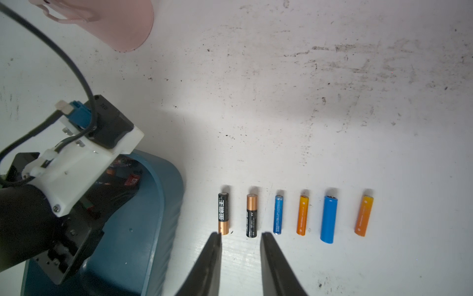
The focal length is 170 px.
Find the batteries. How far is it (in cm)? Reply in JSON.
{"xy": [278, 214], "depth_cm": 20.5}
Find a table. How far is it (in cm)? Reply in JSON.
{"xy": [332, 128], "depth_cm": 20.4}
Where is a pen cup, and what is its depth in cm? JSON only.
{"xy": [122, 25], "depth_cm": 21.5}
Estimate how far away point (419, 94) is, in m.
0.189
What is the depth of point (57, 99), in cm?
27.5
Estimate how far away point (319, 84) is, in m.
0.207
